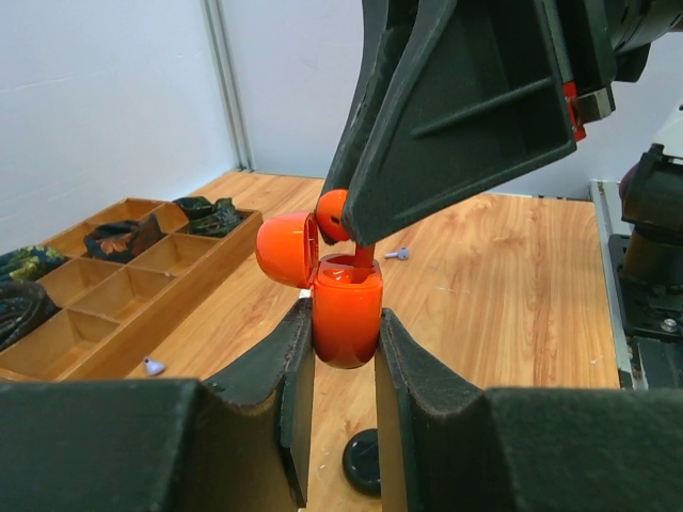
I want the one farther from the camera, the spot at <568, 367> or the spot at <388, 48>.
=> The spot at <568, 367>.
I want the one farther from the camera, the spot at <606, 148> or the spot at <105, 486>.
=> The spot at <606, 148>.
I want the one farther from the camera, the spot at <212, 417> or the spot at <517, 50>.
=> The spot at <517, 50>.
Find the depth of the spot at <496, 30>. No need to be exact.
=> Roughly 13 cm.
